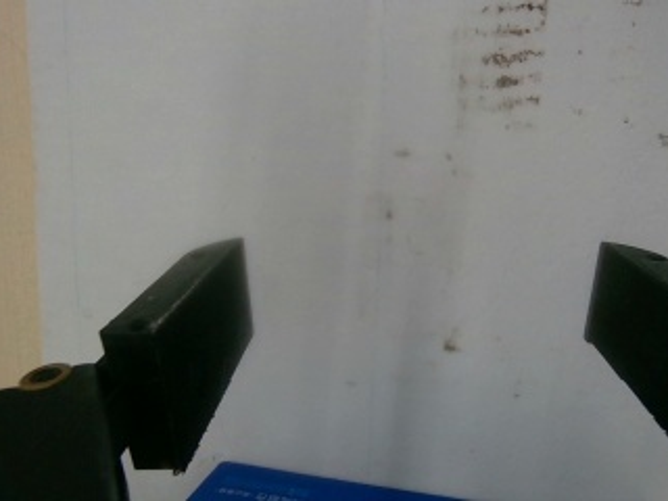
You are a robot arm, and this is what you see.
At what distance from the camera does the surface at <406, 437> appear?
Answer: Roughly 24.0 centimeters.
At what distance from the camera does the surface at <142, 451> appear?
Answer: Roughly 7.6 centimeters.
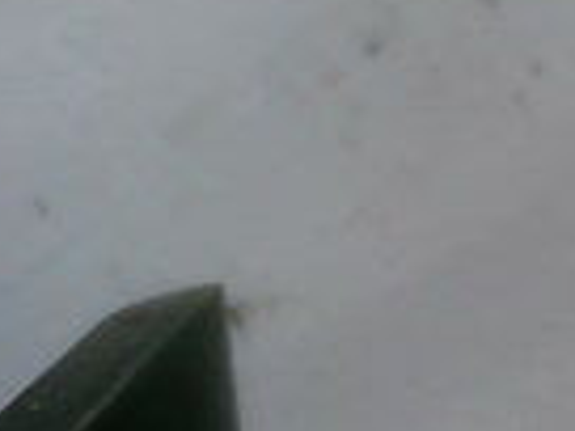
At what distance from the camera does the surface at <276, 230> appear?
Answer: Roughly 23.4 centimeters.
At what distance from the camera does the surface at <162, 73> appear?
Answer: Roughly 24.4 centimeters.
